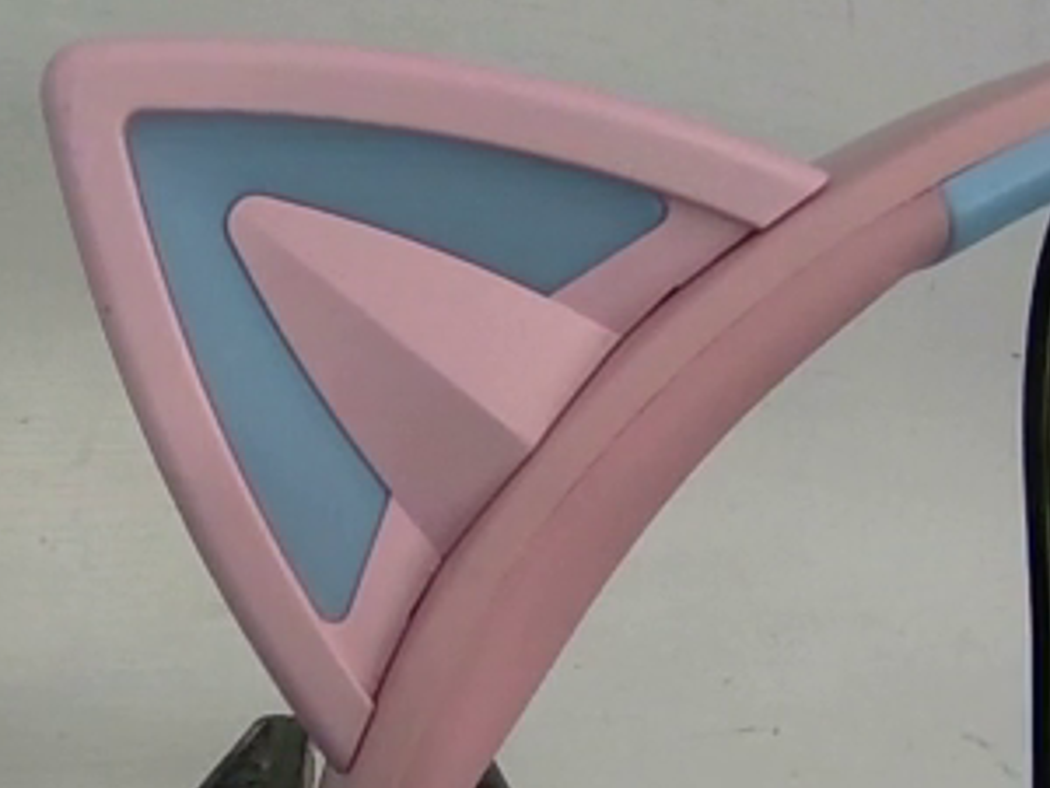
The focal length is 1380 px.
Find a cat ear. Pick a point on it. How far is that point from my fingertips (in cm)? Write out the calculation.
Where the fingertips would meet: pixel (372, 753), depth ≈ 14.9 cm
Cat ear: pixel (365, 260), depth ≈ 9.8 cm
Ahead = object depth − fingertip depth = 9.8 − 14.9 = -5.1 cm
Right of the fingertips ≈ 0.1 cm
Down from the fingertips ≈ -4.1 cm
Total distance = √(ahead² + right² + down²) = √((-5.1)² + 0.1² + (-4.1)²) = 6.5 cm
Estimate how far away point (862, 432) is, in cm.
53.5
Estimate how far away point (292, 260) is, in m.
0.10
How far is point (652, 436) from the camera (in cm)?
9.9
